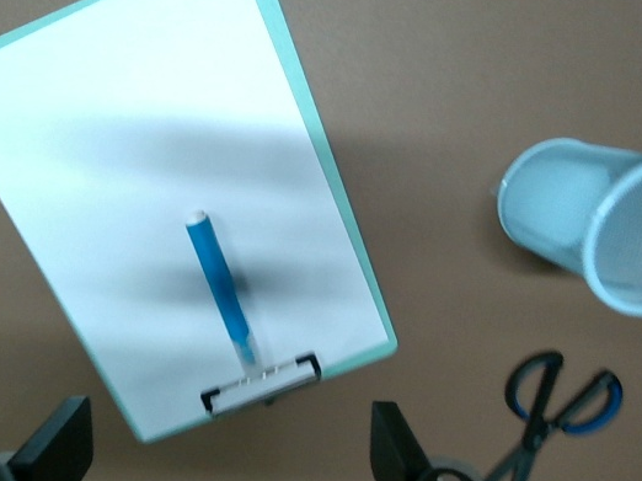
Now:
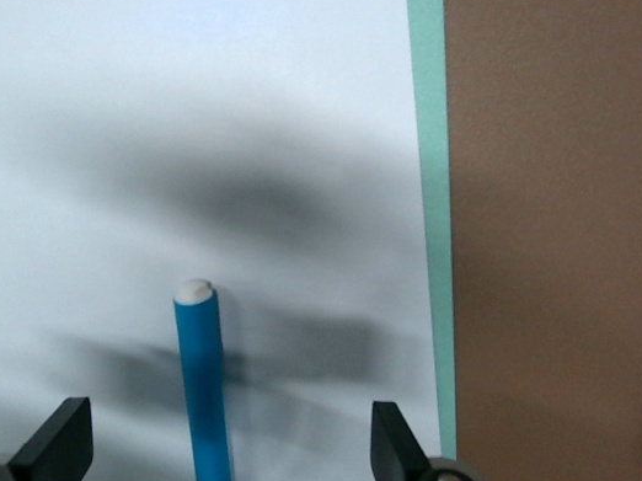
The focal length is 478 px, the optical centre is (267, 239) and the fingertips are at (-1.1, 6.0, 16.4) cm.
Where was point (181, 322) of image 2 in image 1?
[193, 237]
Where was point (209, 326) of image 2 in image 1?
[209, 235]
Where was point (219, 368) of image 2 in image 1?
[222, 260]
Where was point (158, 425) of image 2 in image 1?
[200, 311]
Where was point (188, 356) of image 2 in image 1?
[202, 255]
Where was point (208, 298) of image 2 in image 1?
[203, 219]
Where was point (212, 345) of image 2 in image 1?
[214, 247]
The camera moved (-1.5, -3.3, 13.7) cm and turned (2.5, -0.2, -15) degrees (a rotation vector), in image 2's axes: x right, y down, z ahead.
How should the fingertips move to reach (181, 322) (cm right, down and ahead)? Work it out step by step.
In image 1: (193, 237)
Lens distortion: small
Without the rotation = (193, 237) rotated by (-2.5, 0.2, 15) degrees = (195, 239)
Parallax in y = 239 - 322 = -83 px
Pixels from centre = 239 - 239 = 0 px
Depth = (focal length * move down - pixels from centre * move ahead) / parallax = (478 * (-3.3) - 0 * 13.7) / (-83) = (-1577.4 - 0) / (-83) = -1577.4 / (-83) = 19.0 cm
Right of the camera = (x - centre x) * depth / focal length = (181 - 267) * 19.0 / 478 = -3.4 cm
Down from the camera = (y - centre y) * depth / focal length = (322 - 239) * 19.0 / 478 = 3.3 cm
From the fingertips = (right, down, depth) - fingertips = (-3.4, 3.3, 19.0) - (-1.1, 6.0, 16.4) = (-2.3, -2.7, 2.6) cm
Between the fingers? no
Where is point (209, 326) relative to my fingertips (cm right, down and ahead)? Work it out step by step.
In image 1: (209, 235)
Lens distortion: small
Without the rotation = (209, 235) rotated by (-2.5, 0.2, 15) degrees = (211, 241)
Parallax in y = 241 - 326 = -85 px
Pixels from centre = 241 - 239 = 2 px
Depth = (focal length * move down - pixels from centre * move ahead) / parallax = (478 * (-3.3) - 2 * 13.7) / (-85) = (-1577.4 - 27.4) / (-85) = -1604.8 / (-85) = 18.9 cm
Right of the camera = (x - centre x) * depth / focal length = (209 - 267) * 18.9 / 478 = -2.3 cm
Down from the camera = (y - centre y) * depth / focal length = (326 - 239) * 18.9 / 478 = 3.4 cm
From the fingertips = (right, down, depth) - fingertips = (-2.3, 3.4, 18.9) - (-1.1, 6.0, 16.4) = (-1.2, -2.6, 2.5) cm
Between the fingers? no
